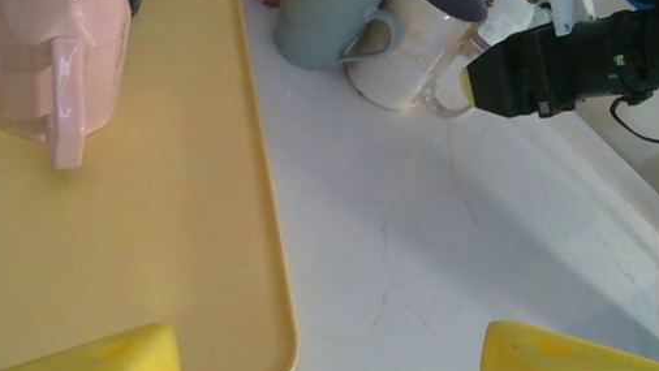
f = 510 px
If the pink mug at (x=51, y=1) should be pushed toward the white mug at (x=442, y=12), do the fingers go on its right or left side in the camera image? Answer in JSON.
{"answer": "left"}

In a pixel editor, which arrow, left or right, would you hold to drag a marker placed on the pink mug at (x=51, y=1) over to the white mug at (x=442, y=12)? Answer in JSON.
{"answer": "right"}

